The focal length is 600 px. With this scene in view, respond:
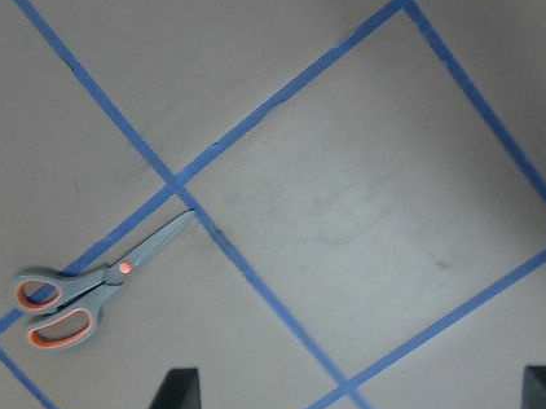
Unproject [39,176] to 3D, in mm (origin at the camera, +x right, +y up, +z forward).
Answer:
(-198, 24, 524)

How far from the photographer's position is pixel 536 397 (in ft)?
0.451

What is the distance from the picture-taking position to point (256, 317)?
0.522 metres

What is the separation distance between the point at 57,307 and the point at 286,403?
220 mm

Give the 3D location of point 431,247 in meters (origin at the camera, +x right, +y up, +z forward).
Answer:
(0.132, -0.036, 0.492)

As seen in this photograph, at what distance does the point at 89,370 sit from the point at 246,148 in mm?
252

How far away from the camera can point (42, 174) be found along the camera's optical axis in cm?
52.3

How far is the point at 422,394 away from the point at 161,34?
0.377m

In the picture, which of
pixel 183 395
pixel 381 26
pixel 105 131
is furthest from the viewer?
pixel 105 131

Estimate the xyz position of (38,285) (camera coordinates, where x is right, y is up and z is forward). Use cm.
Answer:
(-20.7, -7.2, 54.3)

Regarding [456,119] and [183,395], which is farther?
[456,119]

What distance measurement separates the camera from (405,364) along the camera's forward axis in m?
0.515

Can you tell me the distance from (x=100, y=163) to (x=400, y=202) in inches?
9.96

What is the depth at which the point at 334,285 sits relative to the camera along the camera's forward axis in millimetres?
508

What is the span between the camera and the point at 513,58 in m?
0.454

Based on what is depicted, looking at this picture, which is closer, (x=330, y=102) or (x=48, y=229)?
(x=330, y=102)

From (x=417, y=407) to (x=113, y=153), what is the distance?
1.124ft

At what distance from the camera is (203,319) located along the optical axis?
529 millimetres

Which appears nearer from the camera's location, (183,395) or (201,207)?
(183,395)

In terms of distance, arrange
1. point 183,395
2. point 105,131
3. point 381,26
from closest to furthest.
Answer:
point 183,395, point 381,26, point 105,131

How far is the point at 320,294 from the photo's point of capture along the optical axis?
0.511 metres

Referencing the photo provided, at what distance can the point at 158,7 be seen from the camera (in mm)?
486

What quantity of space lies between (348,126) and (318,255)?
11.1cm
